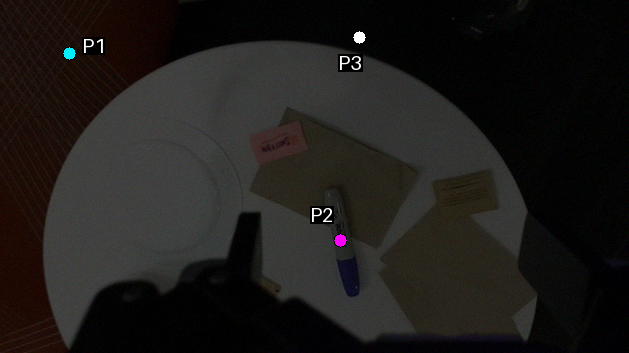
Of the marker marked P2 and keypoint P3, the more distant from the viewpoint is keypoint P3.
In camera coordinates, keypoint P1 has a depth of 0.768 m.
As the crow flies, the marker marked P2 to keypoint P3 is 0.852 m.
